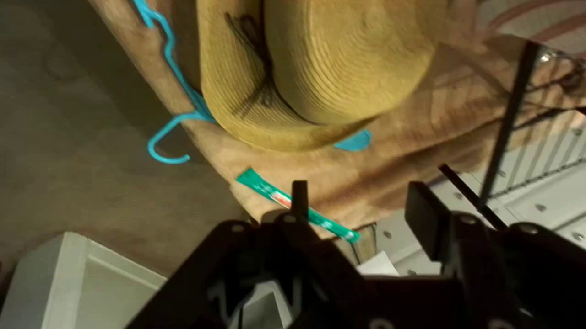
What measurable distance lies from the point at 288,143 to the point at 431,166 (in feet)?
0.886

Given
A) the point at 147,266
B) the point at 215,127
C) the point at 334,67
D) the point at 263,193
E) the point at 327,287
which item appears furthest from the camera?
the point at 147,266

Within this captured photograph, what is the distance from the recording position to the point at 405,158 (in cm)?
55.7

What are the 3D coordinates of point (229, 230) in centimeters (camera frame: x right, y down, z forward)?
(-2.3, 2.2, 11.4)

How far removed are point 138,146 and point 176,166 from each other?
16.9cm

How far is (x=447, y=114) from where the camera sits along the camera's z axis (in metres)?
0.541

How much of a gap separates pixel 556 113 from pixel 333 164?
42.5 centimetres

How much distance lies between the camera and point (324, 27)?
10.12 inches

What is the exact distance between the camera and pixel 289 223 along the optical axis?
0.398 ft

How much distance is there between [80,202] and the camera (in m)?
1.382

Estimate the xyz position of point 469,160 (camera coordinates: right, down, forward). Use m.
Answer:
(0.311, -0.009, 0.598)

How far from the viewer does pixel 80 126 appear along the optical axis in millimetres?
1174

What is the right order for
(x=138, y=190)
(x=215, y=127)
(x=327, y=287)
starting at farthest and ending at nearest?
(x=138, y=190) → (x=215, y=127) → (x=327, y=287)

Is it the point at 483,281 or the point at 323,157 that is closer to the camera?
the point at 483,281

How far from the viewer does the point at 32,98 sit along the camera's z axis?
3.515ft

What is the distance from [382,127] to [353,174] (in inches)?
3.66

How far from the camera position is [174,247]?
172.9 cm

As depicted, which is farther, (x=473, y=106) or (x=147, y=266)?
(x=147, y=266)

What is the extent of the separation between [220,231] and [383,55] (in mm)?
234

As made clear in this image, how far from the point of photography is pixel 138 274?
1.703m

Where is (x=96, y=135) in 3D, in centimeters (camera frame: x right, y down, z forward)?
(-71.5, -11.2, 121.0)

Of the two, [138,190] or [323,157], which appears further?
[138,190]

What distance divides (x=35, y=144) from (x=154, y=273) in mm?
943
